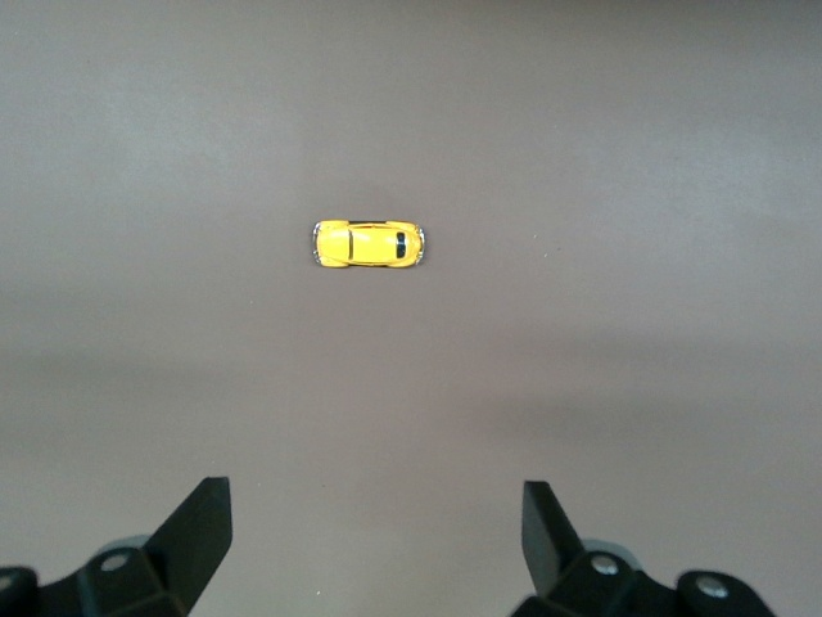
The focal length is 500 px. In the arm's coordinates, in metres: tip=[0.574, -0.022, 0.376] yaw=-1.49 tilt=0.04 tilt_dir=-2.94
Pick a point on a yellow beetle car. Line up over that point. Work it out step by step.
Yellow beetle car: pixel (343, 243)
Where the gripper would land: (399, 310)
Offset right in the image ≈ -0.054 m
Offset up in the image ≈ 0.074 m
Image right, in the arm's axes = (cos(yaw), sin(yaw)) = (cos(-1.49), sin(-1.49)) = (0.081, -0.997)
Image up, in the arm's axes = (-sin(yaw), cos(yaw)) = (0.997, 0.081)
Move = offset right × image right + offset up × image up = -0.054 × (0.081, -0.997) + 0.074 × (0.997, 0.081) = (0.069, 0.060) m
Goal = tip + move = (0.574, -0.022) + (0.069, 0.060) = (0.643, 0.038) m
Length of the move = √(0.069² + 0.060²) = 0.091 m
Already lined up (within 0.02 m)? 0.091 ≥ 0.02, so no
